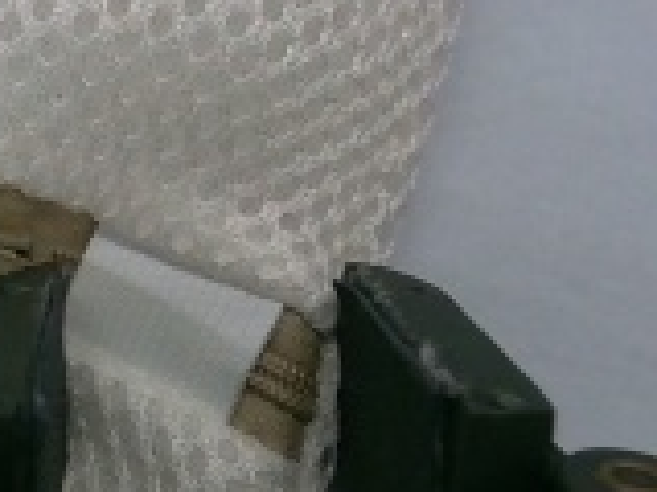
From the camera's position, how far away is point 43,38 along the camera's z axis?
9.3cm

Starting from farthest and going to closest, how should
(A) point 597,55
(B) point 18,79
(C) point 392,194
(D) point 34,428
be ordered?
(A) point 597,55 > (C) point 392,194 > (B) point 18,79 > (D) point 34,428

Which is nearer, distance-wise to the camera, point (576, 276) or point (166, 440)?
point (166, 440)

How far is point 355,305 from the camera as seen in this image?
93 mm

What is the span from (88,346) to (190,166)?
23 millimetres

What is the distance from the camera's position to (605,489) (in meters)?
0.071

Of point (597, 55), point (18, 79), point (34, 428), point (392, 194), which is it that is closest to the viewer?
point (34, 428)

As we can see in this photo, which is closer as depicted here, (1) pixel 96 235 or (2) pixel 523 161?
(1) pixel 96 235

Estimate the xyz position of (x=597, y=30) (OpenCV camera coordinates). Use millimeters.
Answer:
(36, -30, 136)

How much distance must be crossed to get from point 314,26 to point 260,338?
35mm

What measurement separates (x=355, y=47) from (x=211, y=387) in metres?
0.041

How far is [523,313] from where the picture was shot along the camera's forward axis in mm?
123

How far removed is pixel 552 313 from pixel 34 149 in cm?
7.0

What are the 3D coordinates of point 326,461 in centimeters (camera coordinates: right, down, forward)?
(0.0, 2.3, 9.8)

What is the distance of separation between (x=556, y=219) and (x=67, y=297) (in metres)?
0.067

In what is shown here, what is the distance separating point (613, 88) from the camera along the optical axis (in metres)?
0.134

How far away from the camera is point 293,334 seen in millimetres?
96

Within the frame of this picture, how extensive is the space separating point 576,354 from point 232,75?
0.058m

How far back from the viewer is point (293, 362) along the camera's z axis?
95 mm

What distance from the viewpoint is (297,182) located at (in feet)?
0.333

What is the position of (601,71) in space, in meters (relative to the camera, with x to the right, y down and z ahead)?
(0.036, -0.024, 0.134)

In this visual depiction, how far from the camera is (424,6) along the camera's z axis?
11.4 centimetres

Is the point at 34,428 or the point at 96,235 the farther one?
the point at 96,235
